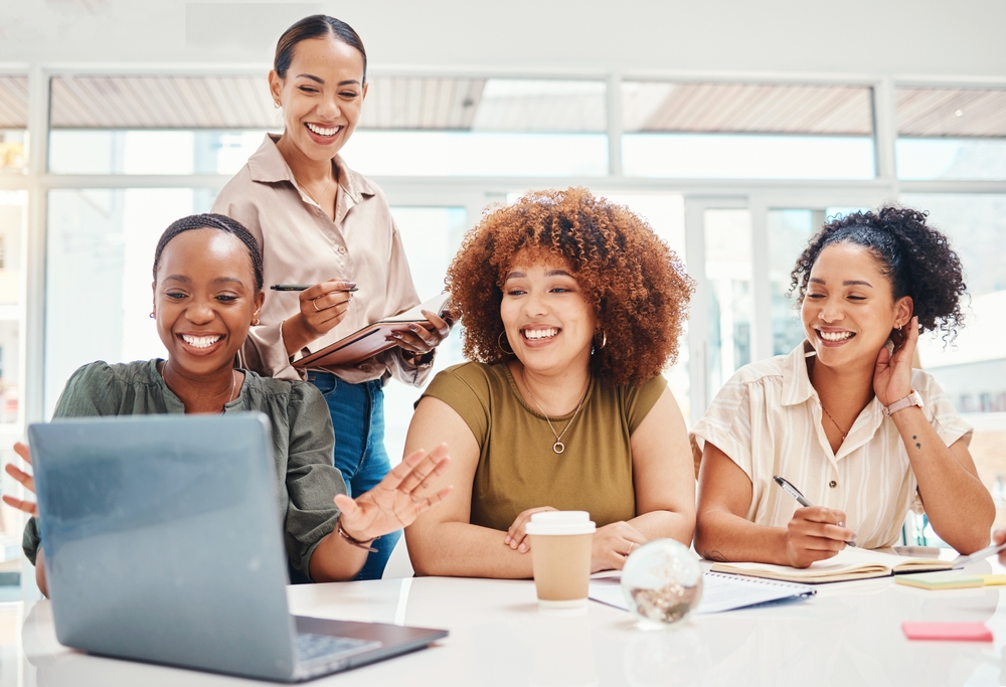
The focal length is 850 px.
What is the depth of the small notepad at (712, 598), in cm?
113.9
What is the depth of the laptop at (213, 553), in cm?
71.7
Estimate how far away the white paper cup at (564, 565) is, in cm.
107.0
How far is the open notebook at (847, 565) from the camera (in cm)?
132.8
